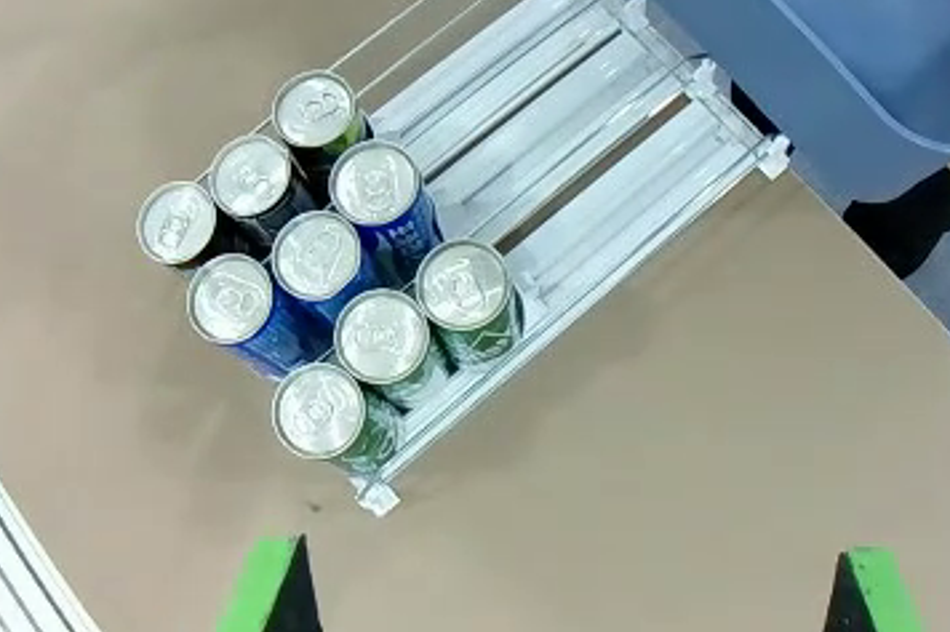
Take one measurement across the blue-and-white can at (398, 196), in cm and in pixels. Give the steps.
Actual size ≈ 4.5 cm
Edges: (361, 231), (420, 177)
Apparent size = √((420 − 361)² + (231 − 177)²) = 80 px
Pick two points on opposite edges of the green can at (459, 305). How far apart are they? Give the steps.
Actual size ≈ 4.9 cm
Edges: (429, 321), (510, 280)
Apparent size = √((510 − 429)² + (321 − 280)²) = 91 px
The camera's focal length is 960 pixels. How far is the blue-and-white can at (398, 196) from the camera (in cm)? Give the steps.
Distance = focal length × actual size / apparent size = 960 × 4.5 / 80 = 54.0 cm
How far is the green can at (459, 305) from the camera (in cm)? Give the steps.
Distance = focal length × actual size / apparent size = 960 × 4.9 / 91 = 51.7 cm
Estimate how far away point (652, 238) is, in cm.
66.2
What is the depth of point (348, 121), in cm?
56.0
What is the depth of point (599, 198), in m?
0.670
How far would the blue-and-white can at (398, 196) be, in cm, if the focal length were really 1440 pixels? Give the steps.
Distance = focal length × actual size / apparent size = 1440 × 4.5 / 80 = 81.0 cm
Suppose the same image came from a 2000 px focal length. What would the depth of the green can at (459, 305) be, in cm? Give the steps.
Distance = focal length × actual size / apparent size = 2000 × 4.9 / 91 = 107.7 cm
